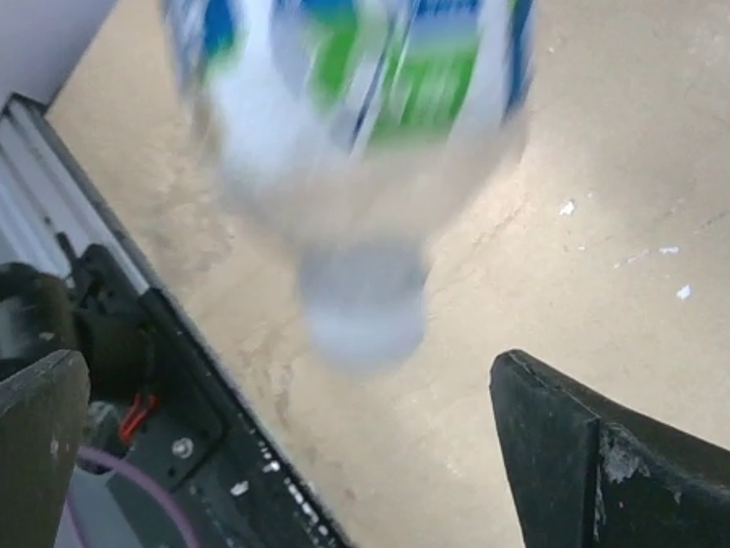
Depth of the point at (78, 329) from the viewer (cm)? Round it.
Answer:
The camera is 44 cm from the point at (78, 329).
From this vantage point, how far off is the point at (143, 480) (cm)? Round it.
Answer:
Estimated at 49 cm.
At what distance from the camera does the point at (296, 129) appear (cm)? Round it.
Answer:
Roughly 11 cm from the viewpoint.
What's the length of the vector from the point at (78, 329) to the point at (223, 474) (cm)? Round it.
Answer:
Somewhere around 14 cm.
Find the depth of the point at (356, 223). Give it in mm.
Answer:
Around 126 mm.
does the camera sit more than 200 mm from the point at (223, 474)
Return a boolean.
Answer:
true
